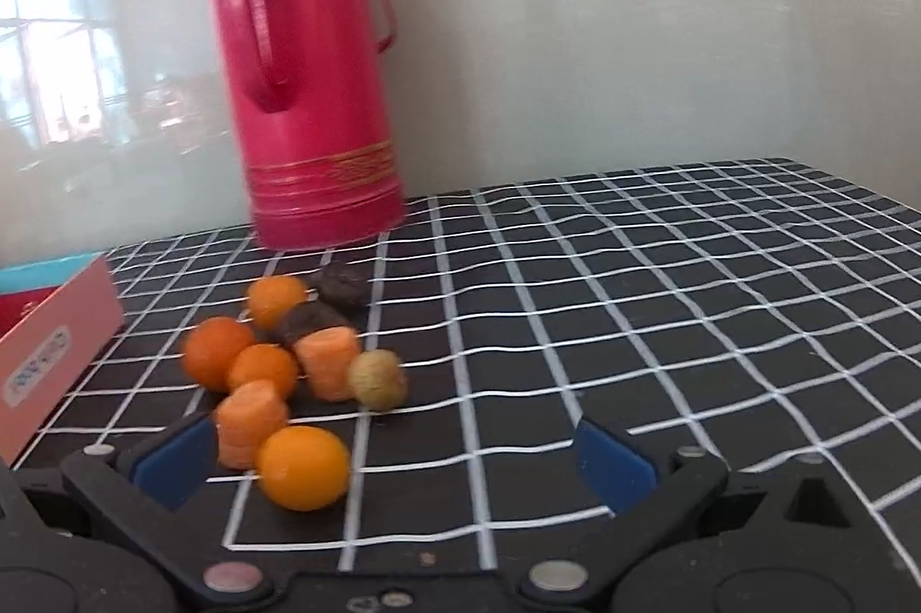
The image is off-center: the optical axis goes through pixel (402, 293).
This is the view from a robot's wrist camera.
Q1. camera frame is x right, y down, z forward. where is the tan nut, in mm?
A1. (-8, 38, 230)

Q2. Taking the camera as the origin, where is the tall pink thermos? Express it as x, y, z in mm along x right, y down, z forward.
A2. (-65, -174, 411)

